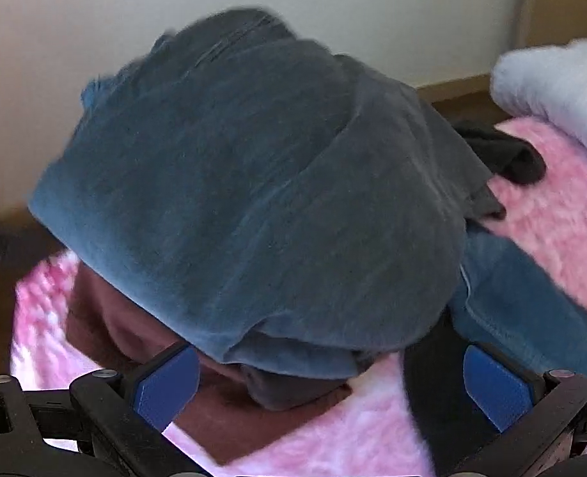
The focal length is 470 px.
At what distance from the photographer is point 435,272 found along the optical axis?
10.75 inches

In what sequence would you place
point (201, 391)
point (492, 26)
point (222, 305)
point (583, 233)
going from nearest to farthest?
point (222, 305) < point (201, 391) < point (583, 233) < point (492, 26)

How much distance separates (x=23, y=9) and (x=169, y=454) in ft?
4.624

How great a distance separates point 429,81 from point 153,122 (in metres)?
1.731

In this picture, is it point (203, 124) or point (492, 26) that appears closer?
point (203, 124)

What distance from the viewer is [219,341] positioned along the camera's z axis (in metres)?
0.271

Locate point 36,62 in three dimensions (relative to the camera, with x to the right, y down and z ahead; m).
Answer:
(-0.769, -0.512, 1.174)

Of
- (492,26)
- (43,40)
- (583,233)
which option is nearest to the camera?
(583,233)

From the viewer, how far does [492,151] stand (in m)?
0.616

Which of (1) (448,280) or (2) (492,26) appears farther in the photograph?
(2) (492,26)

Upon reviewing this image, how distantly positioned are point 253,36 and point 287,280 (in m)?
0.195

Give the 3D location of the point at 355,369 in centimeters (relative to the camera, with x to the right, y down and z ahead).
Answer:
(4.6, 10.0, 34.8)

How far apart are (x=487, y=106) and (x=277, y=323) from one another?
1.844m

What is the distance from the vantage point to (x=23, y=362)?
0.470 meters

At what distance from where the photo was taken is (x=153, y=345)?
0.441 metres

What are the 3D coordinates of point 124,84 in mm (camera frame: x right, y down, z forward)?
(-121, -107, 306)

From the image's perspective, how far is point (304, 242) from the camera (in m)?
0.264

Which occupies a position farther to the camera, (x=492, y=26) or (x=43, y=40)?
(x=492, y=26)

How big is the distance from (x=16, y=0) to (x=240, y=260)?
126.0cm

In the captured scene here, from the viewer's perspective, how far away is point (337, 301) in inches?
9.94

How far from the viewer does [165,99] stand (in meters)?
0.297

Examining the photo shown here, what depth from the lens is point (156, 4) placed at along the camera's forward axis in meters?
1.217

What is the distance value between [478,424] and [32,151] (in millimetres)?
1487
